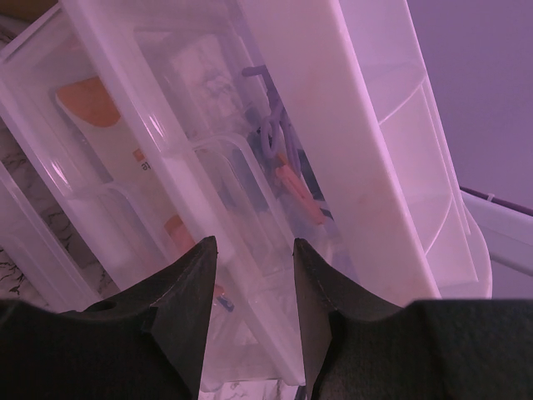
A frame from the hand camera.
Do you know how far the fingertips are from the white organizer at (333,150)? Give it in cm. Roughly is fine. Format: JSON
{"result_cm": 6}
